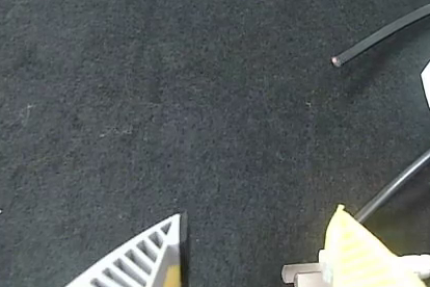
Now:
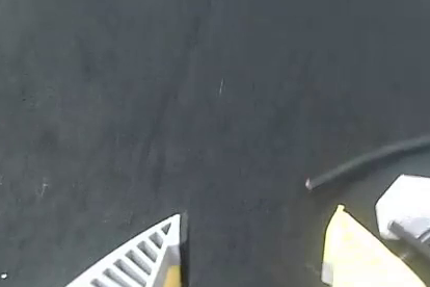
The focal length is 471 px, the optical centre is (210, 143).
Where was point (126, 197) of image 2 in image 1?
[122, 108]
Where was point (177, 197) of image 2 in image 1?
[180, 102]
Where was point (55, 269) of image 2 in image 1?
[54, 199]
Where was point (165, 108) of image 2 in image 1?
[155, 0]
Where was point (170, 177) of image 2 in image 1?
[171, 79]
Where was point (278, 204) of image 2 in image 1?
[302, 91]
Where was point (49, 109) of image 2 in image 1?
[22, 22]
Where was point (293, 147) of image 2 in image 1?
[313, 22]
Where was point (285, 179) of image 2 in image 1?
[307, 61]
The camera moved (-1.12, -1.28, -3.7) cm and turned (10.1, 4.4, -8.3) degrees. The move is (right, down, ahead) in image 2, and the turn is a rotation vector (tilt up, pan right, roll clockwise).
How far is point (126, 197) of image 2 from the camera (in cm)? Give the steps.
Same point in image 1: (122, 108)
Lens distortion: small
Corrected for the turn = (122, 108) rotated by (-10.1, -4.4, 8.3) degrees = (84, 176)
Disparity in x = 84 − 126 = -42 px
Pixels from centre = 84 − 210 = -126 px
Depth = (focal length × move right − pixels from centre × move ahead) ÷ disparity = (471 × (-1.12) − (-126) × (-3.7)) ÷ (-42) = (-527.52 − 466.2) ÷ (-42) = -993.72 ÷ (-42) = 23.7 cm
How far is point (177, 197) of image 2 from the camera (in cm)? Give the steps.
Same point in image 1: (180, 102)
Lens distortion: small
Corrected for the turn = (180, 102) rotated by (-10.1, -4.4, 8.3) degrees = (144, 178)
Disparity in x = 144 − 177 = -33 px
Pixels from centre = 144 − 210 = -66 px
Depth = (focal length × move right − pixels from centre × move ahead) ÷ disparity = (471 × (-1.12) − (-66) × (-3.7)) ÷ (-33) = (-527.52 − 244.2) ÷ (-33) = -771.72 ÷ (-33) = 23.4 cm
